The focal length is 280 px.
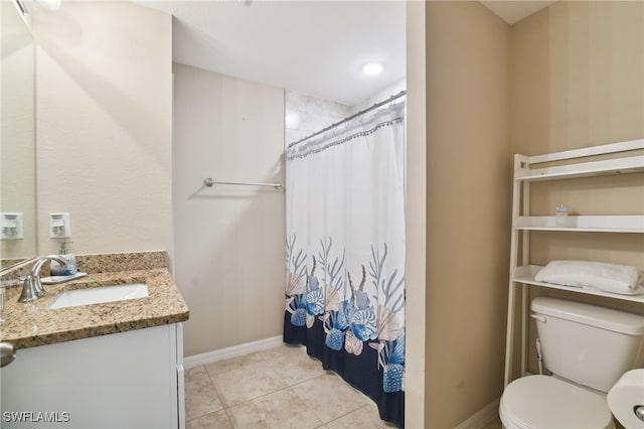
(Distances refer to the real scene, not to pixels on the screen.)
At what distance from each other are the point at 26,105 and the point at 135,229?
0.70 m

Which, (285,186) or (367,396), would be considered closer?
(367,396)

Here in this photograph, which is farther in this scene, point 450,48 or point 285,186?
point 285,186

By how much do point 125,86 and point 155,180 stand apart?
20.5 inches

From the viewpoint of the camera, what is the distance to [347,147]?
1885 millimetres

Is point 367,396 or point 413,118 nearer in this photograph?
point 413,118

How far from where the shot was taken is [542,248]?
1.62 m

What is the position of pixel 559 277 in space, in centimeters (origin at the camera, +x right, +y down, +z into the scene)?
(112, 30, 133)

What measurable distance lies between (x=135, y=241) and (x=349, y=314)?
1350mm

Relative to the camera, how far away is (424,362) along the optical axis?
1314mm

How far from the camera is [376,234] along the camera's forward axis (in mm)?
1672

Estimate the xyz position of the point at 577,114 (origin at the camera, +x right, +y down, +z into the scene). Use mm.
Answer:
(1330, -522, 1477)

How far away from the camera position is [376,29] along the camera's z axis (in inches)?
68.9

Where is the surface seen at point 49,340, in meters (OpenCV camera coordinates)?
(-0.75, 0.35, 0.78)

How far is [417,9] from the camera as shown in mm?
1320

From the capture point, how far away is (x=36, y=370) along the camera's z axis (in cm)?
80

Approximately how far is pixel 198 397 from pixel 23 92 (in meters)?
1.88

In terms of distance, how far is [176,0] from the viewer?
152 cm

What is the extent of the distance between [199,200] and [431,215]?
1726 millimetres

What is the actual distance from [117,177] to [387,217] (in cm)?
147

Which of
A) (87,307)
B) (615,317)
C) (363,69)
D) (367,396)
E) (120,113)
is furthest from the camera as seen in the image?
(363,69)

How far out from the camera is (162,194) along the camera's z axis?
5.24 ft

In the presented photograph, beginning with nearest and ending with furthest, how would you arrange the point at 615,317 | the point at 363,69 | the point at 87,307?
the point at 87,307 → the point at 615,317 → the point at 363,69
